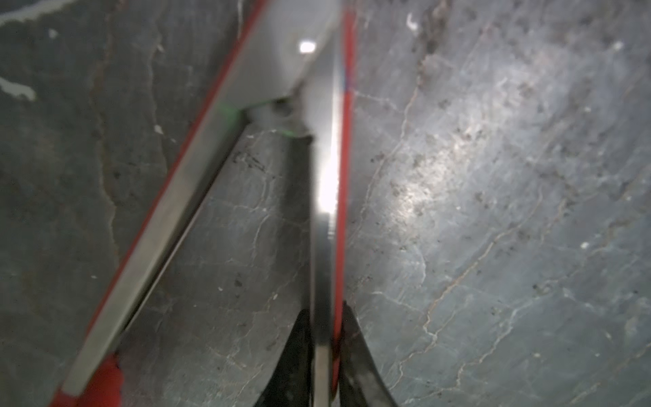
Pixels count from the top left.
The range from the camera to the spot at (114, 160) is 76 millimetres.
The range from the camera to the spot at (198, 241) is 86 millimetres.
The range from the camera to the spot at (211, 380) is 110 millimetres.
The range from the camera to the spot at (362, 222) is 82 millimetres.
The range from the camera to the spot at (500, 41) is 64 millimetres.
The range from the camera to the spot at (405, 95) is 69 millimetres.
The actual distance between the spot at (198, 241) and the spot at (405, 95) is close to 86 millimetres.
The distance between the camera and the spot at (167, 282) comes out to 92 millimetres.
